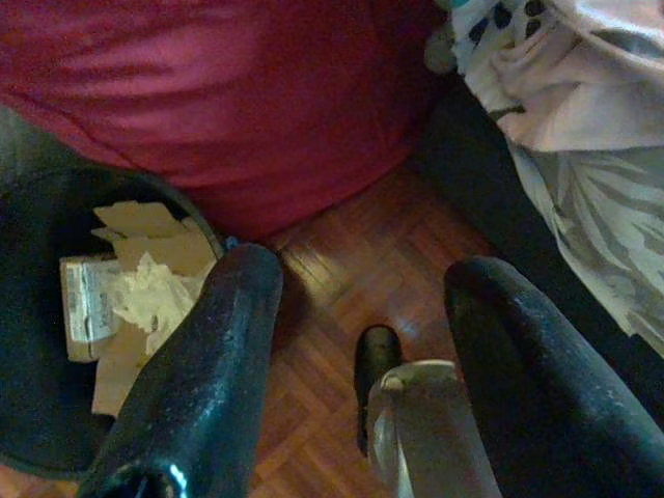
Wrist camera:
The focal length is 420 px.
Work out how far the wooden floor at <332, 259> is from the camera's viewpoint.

About 65.1 cm.

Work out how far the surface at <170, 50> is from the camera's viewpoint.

About 24.9 cm.

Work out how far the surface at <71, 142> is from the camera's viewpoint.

About 32.4 cm.

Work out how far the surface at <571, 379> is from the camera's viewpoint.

About 6.0 cm.

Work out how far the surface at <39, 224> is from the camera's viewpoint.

About 44.8 cm.

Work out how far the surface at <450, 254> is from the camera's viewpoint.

About 64.4 cm.

